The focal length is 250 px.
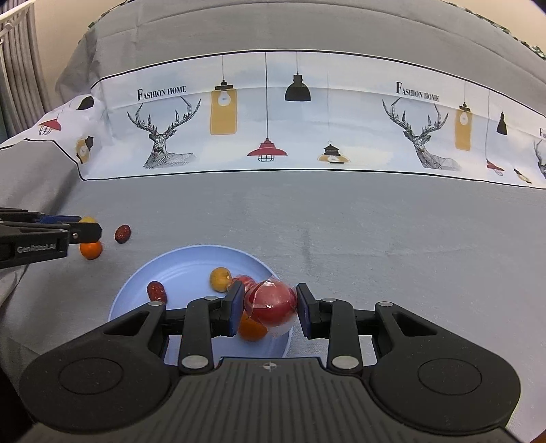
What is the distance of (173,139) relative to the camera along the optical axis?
54.4 centimetres

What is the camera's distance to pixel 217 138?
542mm

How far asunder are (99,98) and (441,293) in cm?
84.0

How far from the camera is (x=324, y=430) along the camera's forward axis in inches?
1.42

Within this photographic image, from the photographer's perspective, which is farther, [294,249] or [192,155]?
[192,155]

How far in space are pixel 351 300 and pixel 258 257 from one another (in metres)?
0.128

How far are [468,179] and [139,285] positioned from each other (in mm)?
672

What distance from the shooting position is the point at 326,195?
417 mm

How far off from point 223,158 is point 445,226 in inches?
17.60

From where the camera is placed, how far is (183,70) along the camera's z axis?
1.597 ft

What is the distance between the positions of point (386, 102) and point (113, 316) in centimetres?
65.6

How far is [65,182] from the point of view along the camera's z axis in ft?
1.343

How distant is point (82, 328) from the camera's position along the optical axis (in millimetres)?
237

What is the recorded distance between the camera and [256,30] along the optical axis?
440mm

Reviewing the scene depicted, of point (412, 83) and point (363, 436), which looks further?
point (412, 83)

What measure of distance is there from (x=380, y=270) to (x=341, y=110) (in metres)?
0.391

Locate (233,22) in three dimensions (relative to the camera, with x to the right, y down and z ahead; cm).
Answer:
(-8.5, -46.5, 42.8)

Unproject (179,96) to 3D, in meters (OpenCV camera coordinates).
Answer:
(-0.219, -0.315, 0.521)

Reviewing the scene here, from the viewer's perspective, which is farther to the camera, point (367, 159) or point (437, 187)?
point (367, 159)

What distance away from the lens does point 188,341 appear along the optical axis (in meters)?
0.067

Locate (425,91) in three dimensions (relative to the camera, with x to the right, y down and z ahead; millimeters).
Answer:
(378, -338, 476)

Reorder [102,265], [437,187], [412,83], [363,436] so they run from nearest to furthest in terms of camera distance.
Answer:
[363,436], [102,265], [437,187], [412,83]

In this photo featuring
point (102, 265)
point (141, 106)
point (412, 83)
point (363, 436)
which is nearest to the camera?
point (363, 436)
